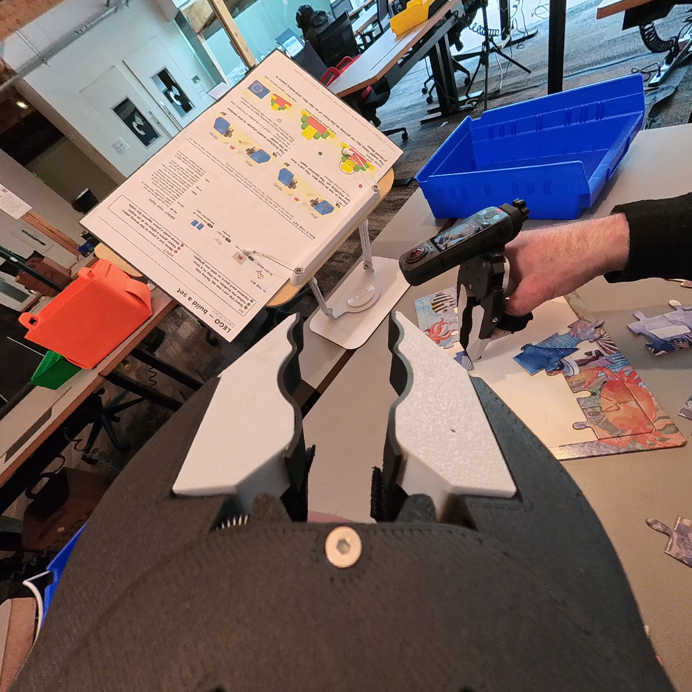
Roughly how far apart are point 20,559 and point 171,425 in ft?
9.331

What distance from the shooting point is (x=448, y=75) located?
8.182 ft

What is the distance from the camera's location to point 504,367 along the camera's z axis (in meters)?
0.386

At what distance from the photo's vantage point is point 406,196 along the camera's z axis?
229.5cm

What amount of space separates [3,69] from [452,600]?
8.079 metres

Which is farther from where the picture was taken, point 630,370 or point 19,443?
point 19,443

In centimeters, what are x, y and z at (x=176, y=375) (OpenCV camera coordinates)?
(-109.7, 19.0, 187.5)

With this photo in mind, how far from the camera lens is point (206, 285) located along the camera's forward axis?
42.6cm

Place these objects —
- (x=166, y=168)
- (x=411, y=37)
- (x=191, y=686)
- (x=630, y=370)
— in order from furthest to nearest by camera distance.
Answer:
(x=411, y=37)
(x=166, y=168)
(x=630, y=370)
(x=191, y=686)

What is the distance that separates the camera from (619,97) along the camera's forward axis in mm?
463

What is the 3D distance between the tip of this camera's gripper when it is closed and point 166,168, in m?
0.475

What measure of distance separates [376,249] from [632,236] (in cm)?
48.3

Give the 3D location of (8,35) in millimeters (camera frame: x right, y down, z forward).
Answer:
(-4603, -4229, 3959)

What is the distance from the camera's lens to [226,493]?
6.2 centimetres

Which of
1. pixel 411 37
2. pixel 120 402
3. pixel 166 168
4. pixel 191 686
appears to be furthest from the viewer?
pixel 120 402

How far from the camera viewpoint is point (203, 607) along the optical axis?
43 mm

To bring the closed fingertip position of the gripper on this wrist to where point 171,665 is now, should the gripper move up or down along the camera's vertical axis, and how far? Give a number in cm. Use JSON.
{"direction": "down", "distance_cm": 5.7}

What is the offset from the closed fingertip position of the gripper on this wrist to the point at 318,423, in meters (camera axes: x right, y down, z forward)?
(-0.046, 0.143, 0.326)

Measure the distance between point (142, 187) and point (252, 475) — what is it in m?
0.538

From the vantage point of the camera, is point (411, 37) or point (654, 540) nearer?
point (654, 540)

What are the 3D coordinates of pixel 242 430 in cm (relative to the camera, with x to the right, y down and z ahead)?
(-2.7, 2.2, 7.5)

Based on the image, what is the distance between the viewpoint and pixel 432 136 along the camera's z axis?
2637 mm

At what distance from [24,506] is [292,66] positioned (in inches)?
136.97

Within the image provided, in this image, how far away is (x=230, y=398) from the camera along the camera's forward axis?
0.085 metres

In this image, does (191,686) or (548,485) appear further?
(548,485)

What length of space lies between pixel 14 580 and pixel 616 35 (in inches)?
213.58

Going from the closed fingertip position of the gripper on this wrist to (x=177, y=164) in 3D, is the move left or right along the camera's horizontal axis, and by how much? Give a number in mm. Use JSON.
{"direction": "left", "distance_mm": 259}
